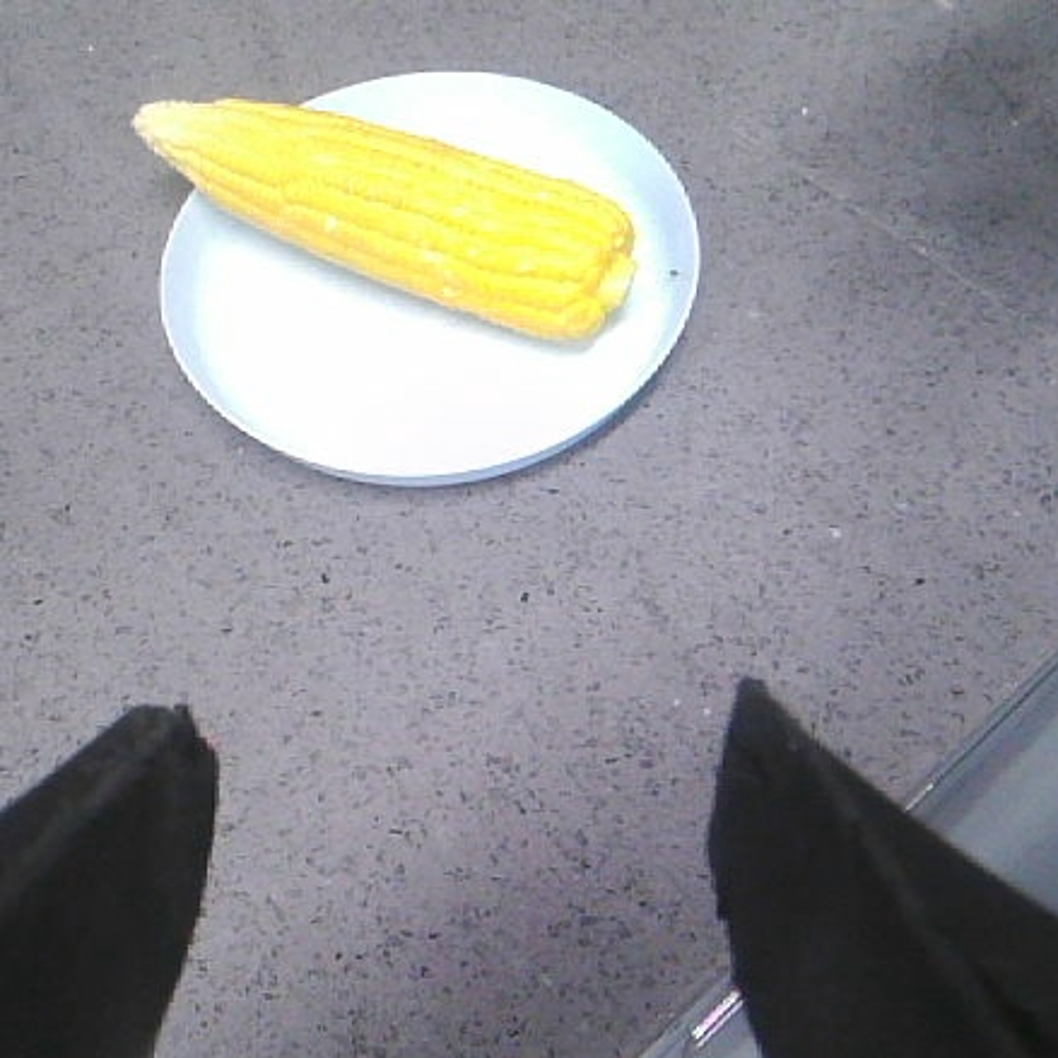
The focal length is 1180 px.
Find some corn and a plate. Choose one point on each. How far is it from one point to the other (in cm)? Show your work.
Corn: pixel (396, 215), depth ≈ 37.8 cm
Plate: pixel (394, 398), depth ≈ 39.0 cm
Difference in the image plane ≈ 5.7 cm
Depth difference = 39.0 − 37.8 = 1.2 cm
Total distance = √(difference in the image plane² + depth difference²) = √(5.7² + 1.2²) = 5.8 cm
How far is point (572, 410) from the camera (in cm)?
37.9
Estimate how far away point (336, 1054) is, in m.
0.291
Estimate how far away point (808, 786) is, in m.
0.101
